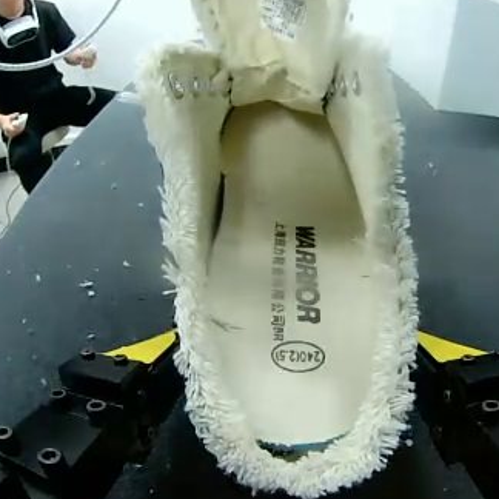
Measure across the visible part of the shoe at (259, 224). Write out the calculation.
Real span ≈ 7.1 cm
Edge pixels: (164, 238), (406, 205)
Span in pixels = √((406 - 164)² + (238 - 205)²) = 244 px
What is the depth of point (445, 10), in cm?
26.3
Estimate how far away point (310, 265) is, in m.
0.12
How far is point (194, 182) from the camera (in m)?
0.10
